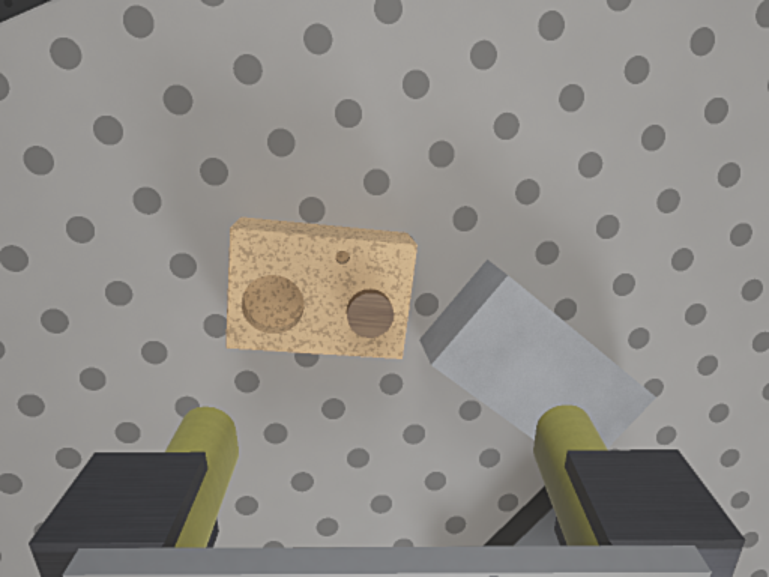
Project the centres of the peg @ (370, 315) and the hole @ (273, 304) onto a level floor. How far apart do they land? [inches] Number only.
1.8
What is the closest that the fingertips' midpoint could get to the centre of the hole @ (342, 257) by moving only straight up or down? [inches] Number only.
0.8
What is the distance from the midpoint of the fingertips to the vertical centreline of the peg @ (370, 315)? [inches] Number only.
0.4
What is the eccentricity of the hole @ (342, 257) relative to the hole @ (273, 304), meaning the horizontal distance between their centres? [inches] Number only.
1.5
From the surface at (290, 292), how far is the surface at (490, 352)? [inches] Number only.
4.0
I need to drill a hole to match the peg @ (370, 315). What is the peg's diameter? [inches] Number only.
0.9
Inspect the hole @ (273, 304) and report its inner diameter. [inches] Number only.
1.1
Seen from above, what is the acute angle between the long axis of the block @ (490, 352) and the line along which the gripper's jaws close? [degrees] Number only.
39
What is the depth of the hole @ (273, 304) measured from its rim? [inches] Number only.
0.4
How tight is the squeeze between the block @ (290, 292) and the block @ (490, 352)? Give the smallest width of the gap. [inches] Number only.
0.6
